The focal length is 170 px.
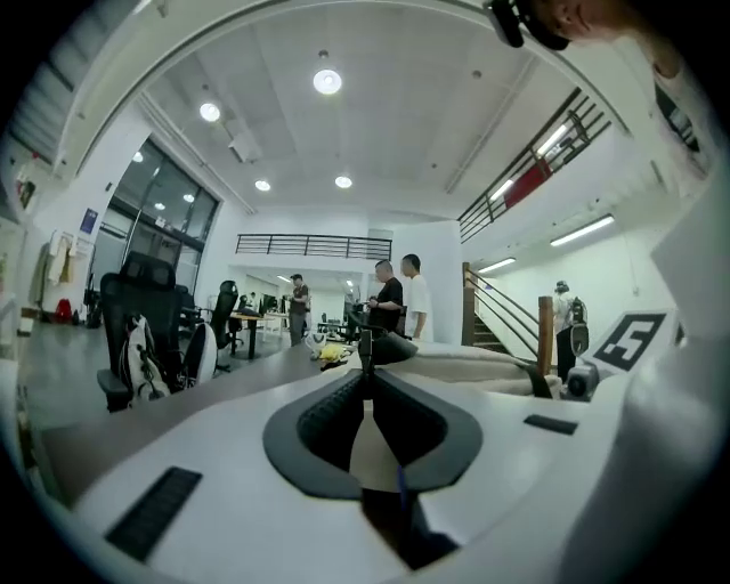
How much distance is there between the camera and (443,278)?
1826 millimetres

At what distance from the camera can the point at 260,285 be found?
24.021 feet

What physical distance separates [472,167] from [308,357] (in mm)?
7184

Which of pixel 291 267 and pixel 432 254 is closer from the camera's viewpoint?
pixel 432 254

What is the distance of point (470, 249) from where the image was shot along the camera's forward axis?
366.1 centimetres

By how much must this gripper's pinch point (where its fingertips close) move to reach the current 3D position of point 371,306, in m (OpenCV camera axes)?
(0.058, 0.167, 1.729)

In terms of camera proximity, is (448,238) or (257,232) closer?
(448,238)

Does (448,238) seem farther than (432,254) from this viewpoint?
No

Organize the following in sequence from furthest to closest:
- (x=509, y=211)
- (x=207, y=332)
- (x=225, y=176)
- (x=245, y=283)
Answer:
1. (x=245, y=283)
2. (x=225, y=176)
3. (x=509, y=211)
4. (x=207, y=332)

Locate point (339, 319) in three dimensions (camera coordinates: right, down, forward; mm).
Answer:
(-1205, 1597, 7881)

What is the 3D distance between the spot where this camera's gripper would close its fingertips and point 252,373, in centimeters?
52.7

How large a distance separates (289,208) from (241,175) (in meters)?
2.254

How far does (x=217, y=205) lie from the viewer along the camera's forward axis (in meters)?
4.851

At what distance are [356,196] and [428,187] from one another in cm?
292.3

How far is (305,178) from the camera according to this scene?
18.614ft

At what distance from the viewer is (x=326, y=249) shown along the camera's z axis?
6.030m

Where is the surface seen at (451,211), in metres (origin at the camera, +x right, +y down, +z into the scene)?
(3.465, -2.999, 6.205)

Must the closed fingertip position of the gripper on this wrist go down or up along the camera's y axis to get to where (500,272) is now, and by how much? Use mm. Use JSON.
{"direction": "up", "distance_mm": 398}

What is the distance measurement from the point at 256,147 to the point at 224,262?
4.196 m

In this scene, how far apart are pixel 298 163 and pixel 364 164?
2301 millimetres

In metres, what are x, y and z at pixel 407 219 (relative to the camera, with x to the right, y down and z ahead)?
(1.742, -2.714, 6.665)

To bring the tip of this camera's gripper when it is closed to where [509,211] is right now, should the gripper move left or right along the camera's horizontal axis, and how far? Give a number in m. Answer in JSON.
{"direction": "right", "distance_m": 2.541}

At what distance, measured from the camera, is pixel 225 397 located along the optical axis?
0.276 metres

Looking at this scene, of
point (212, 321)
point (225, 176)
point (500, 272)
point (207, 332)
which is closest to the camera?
point (207, 332)

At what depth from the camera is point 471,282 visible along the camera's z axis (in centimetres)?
374.7

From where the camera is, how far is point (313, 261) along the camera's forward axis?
19.363 ft

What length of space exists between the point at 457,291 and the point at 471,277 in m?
3.002
